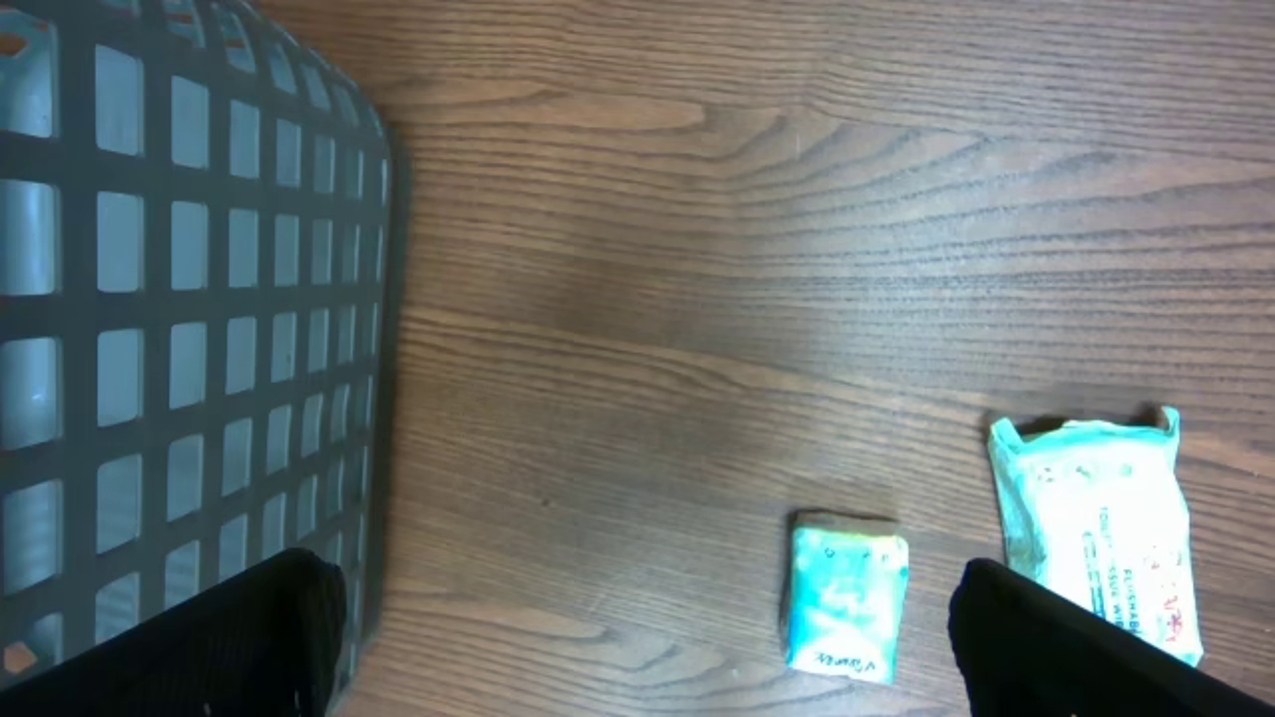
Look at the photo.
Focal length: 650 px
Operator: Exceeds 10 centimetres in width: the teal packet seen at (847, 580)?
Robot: No
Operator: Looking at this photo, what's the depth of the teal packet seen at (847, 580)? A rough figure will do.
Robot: 31 centimetres
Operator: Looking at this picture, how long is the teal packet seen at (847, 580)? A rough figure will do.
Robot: 8 centimetres
